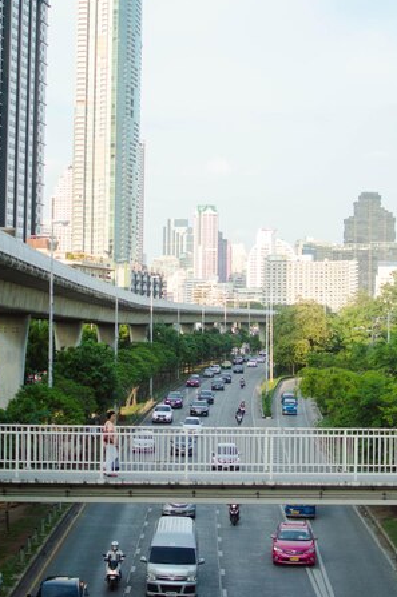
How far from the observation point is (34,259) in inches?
1828

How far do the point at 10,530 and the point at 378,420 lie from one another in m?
15.0

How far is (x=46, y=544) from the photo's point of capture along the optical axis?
120 ft

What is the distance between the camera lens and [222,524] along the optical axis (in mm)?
42556

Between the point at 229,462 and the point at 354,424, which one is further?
the point at 354,424

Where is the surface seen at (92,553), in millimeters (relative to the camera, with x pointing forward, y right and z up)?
(35859, -3511, -8488)

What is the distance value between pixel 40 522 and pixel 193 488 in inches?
684

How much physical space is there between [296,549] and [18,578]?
9.13 metres

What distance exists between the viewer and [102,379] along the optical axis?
62.3m

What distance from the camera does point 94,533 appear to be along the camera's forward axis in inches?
1554

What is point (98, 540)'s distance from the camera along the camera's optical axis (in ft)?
125

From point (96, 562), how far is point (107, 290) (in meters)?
43.7

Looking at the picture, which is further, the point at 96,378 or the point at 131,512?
the point at 96,378

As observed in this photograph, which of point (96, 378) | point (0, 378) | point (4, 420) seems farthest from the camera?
point (96, 378)

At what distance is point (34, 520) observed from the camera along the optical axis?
133 feet

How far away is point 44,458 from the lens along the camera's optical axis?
25.7 metres

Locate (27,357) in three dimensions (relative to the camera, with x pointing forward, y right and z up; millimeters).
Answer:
(73417, -11738, -4027)

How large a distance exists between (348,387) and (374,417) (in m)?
8.50

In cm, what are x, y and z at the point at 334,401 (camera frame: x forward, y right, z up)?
(5213, 667, -503)

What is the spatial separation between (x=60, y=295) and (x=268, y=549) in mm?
29784

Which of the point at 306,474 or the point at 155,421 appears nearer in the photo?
the point at 306,474

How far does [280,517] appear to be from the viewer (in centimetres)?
4405

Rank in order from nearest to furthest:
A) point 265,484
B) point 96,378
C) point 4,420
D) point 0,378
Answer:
point 265,484 → point 4,420 → point 0,378 → point 96,378
